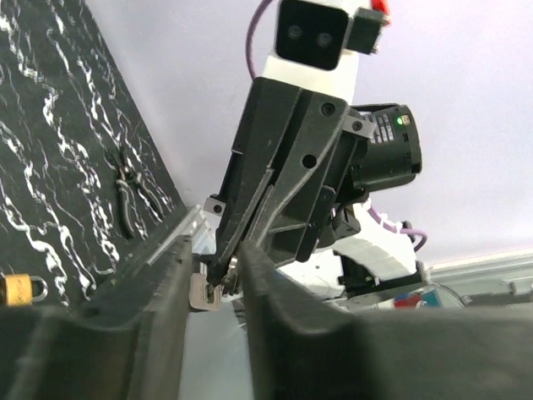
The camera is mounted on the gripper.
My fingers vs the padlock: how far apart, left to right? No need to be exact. 0.24 metres to the left or so.
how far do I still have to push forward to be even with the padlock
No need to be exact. It's 0.12 metres.
